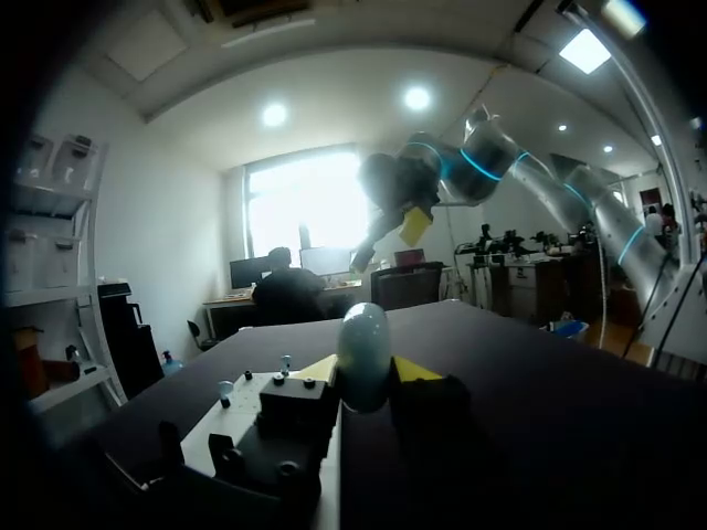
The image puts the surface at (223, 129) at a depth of 182 centimetres.
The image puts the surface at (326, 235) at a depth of 275 centimetres.
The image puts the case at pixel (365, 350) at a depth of 10 centimetres.
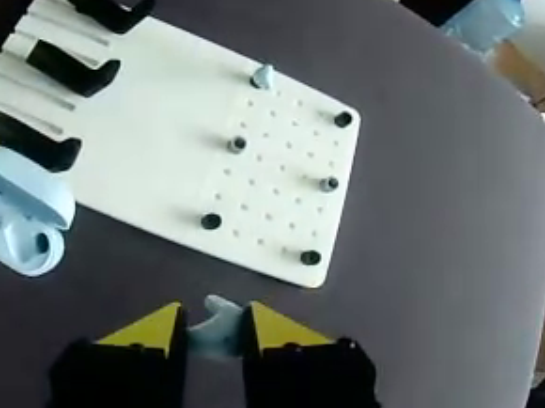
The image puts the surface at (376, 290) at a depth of 33 centimetres.
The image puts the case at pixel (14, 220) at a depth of 13 centimetres.
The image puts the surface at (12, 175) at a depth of 12 centimetres.
